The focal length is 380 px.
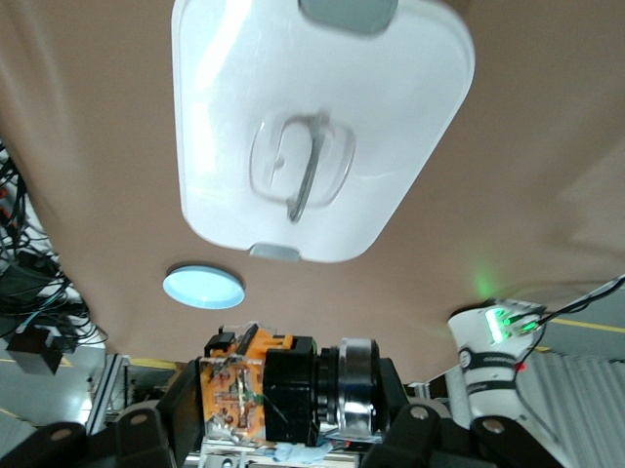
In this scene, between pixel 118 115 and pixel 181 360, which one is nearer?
pixel 118 115

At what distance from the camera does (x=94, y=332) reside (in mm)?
1144

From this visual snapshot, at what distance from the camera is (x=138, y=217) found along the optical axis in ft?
2.289

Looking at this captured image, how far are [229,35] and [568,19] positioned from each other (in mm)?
369

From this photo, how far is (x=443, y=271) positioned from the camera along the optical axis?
0.815 metres

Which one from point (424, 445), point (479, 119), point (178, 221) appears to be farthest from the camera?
point (178, 221)

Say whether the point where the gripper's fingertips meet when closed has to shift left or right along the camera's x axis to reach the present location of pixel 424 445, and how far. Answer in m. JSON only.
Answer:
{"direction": "right", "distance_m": 0.039}

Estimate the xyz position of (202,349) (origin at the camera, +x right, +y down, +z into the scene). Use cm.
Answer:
(-37.4, 38.1, 125.8)

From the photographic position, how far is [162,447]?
0.092m

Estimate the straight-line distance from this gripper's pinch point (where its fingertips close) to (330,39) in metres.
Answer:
0.234

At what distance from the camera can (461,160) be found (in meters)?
0.565

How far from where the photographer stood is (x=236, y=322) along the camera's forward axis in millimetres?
1068

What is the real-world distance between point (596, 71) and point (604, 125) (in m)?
0.091

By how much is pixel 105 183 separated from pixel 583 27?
0.690m

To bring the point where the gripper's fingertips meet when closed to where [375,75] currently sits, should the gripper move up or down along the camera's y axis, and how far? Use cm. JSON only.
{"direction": "up", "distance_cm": 18.7}

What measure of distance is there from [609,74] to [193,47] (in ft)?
1.570

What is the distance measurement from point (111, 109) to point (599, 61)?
614mm

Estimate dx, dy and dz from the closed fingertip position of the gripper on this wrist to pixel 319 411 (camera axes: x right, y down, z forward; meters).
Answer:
(0.013, 0.003, -0.030)

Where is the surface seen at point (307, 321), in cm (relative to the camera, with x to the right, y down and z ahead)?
(-2.1, 23.7, 104.7)

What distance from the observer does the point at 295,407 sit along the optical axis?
0.131m

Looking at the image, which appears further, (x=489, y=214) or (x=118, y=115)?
(x=489, y=214)

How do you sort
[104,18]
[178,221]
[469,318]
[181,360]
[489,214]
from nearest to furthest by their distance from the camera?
[104,18], [489,214], [178,221], [469,318], [181,360]

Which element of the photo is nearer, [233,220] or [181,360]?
[233,220]

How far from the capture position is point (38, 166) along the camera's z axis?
1.962 ft

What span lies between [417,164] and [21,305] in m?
1.054

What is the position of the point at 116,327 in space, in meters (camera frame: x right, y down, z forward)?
(-0.597, 0.276, 1.131)

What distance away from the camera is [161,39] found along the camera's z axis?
0.433 metres
